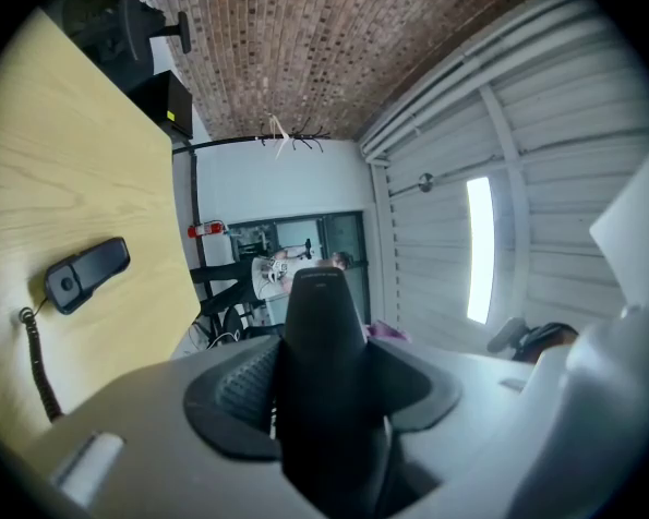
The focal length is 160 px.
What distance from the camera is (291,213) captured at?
2.236 m

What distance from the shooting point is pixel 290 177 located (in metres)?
2.152

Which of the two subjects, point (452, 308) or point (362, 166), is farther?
point (362, 166)

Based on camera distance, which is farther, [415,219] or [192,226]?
[415,219]

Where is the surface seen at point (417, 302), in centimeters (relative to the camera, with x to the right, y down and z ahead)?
(140.3, 65.3, 227.6)

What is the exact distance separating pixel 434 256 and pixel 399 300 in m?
1.060

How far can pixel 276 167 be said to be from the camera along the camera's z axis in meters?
2.067

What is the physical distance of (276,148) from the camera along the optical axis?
2.020 metres

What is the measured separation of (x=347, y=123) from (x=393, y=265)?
2.263m

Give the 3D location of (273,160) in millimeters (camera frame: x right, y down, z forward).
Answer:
(-709, -1380, 2038)

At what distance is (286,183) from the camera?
84.56 inches

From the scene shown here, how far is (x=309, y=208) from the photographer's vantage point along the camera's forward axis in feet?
7.554

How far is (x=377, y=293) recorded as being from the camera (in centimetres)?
275.2

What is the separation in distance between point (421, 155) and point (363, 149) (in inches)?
34.08

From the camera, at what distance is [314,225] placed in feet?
8.637

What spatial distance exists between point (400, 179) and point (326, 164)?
44.38 inches

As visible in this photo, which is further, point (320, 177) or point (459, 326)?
point (320, 177)

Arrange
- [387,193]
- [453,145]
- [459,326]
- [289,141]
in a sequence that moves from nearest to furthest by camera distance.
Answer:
1. [453,145]
2. [459,326]
3. [289,141]
4. [387,193]

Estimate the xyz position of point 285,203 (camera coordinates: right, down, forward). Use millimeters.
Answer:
(-544, -784, 2188)

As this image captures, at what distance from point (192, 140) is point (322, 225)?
2215 millimetres

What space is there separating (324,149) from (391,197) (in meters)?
1.285

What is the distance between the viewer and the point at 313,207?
7.607 ft

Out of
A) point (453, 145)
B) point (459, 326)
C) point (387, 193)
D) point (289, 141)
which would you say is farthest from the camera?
point (387, 193)
